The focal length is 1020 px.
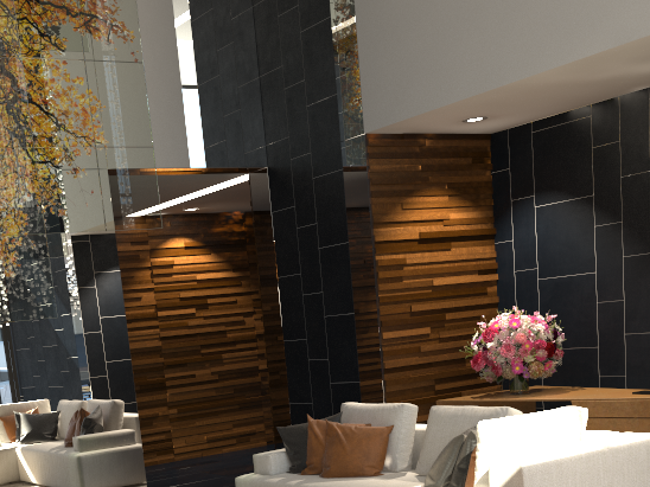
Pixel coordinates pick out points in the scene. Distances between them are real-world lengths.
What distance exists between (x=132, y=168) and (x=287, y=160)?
6.16 feet

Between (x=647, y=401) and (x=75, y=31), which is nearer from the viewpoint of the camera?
(x=647, y=401)

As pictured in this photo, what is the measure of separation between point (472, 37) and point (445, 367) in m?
2.58

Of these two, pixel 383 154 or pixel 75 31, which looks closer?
pixel 75 31

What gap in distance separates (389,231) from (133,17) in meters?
2.43

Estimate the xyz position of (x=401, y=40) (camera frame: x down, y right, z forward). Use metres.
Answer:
(-1.36, 0.52, 8.03)

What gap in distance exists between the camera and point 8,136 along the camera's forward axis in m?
7.18

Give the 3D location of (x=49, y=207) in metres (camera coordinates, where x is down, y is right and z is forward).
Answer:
(-0.24, -1.89, 7.28)

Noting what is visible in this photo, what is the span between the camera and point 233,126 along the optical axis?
932 cm

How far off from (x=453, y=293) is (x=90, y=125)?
319cm

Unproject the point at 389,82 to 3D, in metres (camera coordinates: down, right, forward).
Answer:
(-1.11, 0.46, 8.15)

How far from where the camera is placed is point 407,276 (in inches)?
334

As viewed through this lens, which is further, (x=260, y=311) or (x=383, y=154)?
(x=260, y=311)

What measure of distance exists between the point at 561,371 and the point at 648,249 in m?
1.20

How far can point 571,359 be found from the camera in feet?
27.6

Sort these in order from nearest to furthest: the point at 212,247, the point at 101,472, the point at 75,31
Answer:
the point at 75,31 → the point at 101,472 → the point at 212,247

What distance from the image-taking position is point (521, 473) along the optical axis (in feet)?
16.3

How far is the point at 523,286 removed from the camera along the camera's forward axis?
28.9 feet

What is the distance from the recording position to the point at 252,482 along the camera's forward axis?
702cm

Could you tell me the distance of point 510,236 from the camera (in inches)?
352

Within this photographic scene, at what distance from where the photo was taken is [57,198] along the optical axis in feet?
24.0

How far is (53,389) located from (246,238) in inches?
195

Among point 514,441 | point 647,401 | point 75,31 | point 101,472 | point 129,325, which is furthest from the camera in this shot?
point 129,325
